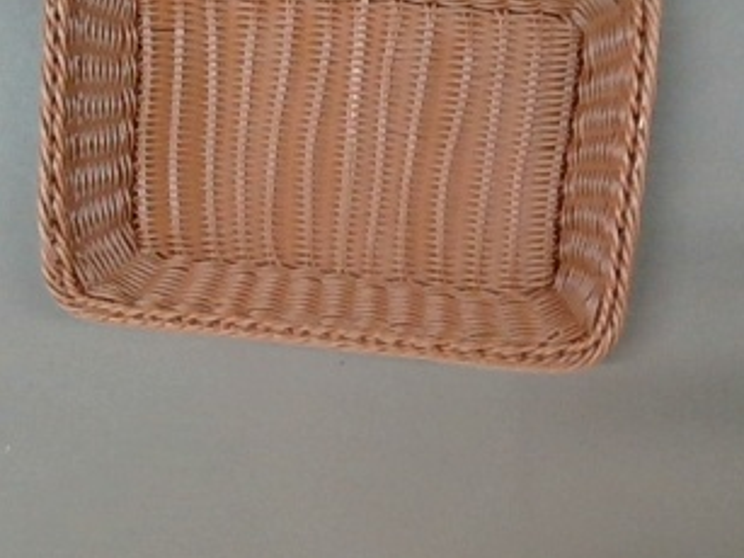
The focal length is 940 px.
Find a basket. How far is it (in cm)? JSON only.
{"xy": [335, 127], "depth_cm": 59.3}
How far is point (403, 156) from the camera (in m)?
0.595
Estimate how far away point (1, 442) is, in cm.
63.6
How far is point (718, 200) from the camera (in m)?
0.597
